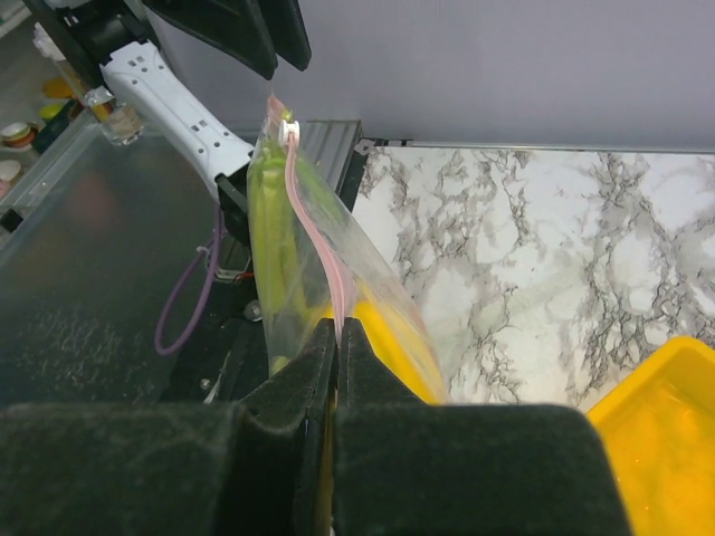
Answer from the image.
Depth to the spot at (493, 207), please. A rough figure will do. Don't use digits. five hundred eighty-five millimetres
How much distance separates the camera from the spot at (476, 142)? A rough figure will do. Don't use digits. six hundred ninety-two millimetres
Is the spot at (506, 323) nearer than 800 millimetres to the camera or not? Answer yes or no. yes
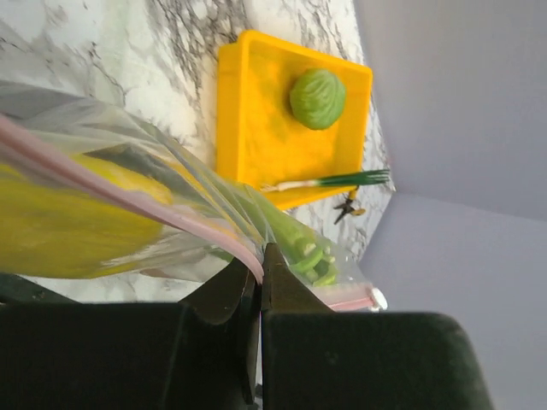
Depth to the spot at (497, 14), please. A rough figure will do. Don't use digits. five hundred sixty-five millimetres
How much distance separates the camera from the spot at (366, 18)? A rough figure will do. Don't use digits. six hundred ninety-five millimetres
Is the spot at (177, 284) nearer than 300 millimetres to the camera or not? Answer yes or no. no
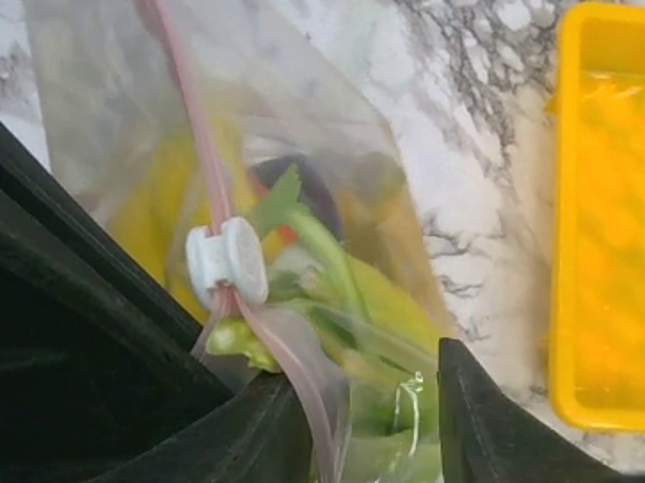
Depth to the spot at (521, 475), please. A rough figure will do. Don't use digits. seventy-four millimetres
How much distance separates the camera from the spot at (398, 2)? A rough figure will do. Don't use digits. four hundred seventy millimetres
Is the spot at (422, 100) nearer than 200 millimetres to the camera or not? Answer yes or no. no
